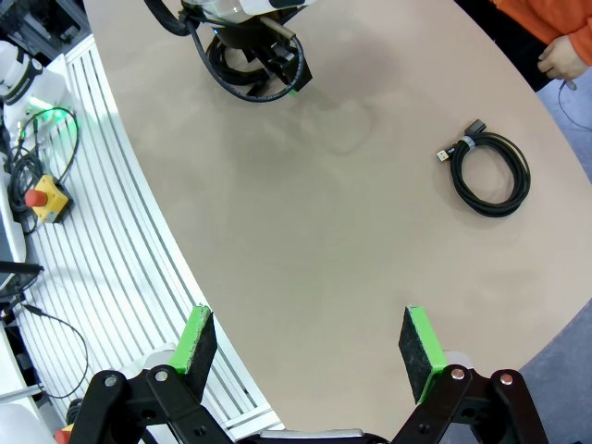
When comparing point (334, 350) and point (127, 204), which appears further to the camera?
point (127, 204)

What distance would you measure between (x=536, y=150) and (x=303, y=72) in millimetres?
365

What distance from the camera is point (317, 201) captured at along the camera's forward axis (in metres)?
0.43

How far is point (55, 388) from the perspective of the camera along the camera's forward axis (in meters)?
0.58

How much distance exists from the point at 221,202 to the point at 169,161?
0.342ft

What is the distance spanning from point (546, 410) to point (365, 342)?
1487mm

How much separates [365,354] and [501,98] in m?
0.43

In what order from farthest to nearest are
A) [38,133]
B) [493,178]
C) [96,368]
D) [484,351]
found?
1. [38,133]
2. [96,368]
3. [493,178]
4. [484,351]

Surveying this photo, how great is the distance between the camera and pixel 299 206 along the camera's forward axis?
0.43 m

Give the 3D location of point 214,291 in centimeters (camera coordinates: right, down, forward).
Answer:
(-10.9, 8.2, 42.5)

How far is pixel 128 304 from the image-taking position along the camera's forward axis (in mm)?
585

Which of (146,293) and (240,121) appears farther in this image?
(146,293)

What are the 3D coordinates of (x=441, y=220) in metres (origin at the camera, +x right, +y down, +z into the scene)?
(0.188, -0.011, 0.411)

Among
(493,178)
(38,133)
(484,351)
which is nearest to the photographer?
(484,351)

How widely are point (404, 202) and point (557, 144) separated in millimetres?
292

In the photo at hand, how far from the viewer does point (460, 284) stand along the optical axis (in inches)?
15.73

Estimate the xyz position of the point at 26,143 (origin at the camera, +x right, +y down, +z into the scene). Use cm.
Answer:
(-67.7, -21.3, 62.2)

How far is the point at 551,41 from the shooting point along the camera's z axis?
18.34 inches

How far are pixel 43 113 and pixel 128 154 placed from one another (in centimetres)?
30.4

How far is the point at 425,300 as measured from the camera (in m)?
0.40

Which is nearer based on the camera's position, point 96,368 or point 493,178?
point 493,178

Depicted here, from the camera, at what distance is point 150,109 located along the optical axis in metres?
0.47

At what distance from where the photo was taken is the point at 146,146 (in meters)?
0.46
